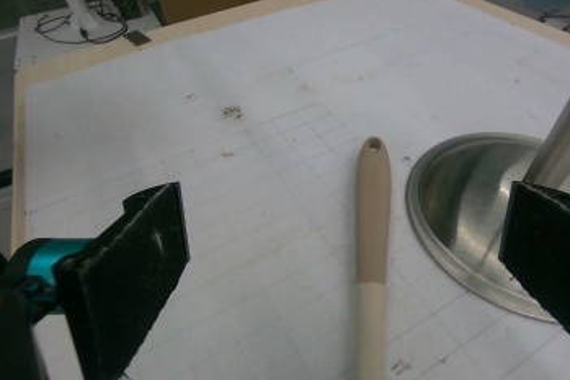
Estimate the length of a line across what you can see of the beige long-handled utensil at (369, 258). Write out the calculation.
Actual span ~ 1.6 cm
Edges: (356, 258), (386, 258)
Span in pixels = 386 - 356 = 30 px
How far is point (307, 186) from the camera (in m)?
0.253
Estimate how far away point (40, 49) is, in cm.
175.7
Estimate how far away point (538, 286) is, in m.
0.082
